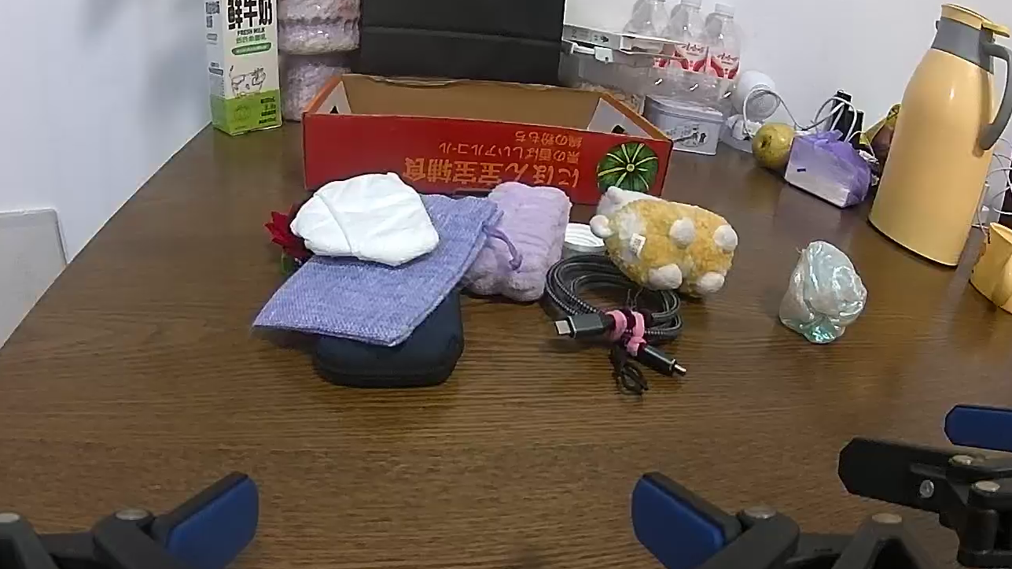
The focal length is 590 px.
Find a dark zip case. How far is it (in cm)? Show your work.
Position in the image: (391, 353)
Opposite edges: (325, 379), (463, 331)
Span in the image = √((463 - 325)² + (379 - 331)²) = 146 px
Actual span ≈ 7.2 cm
Depth = focal length · actual span / span in the image = 590 · 7.2 / 146 = 29.1 cm
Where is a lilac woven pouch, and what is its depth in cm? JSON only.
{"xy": [372, 275], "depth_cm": 31.4}
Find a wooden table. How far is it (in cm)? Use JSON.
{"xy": [450, 440], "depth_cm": 26.1}
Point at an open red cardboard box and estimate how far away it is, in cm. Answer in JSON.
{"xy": [486, 157], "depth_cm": 48.6}
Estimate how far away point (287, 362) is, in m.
0.30
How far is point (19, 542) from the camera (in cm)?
7.1
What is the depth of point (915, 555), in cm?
6.6
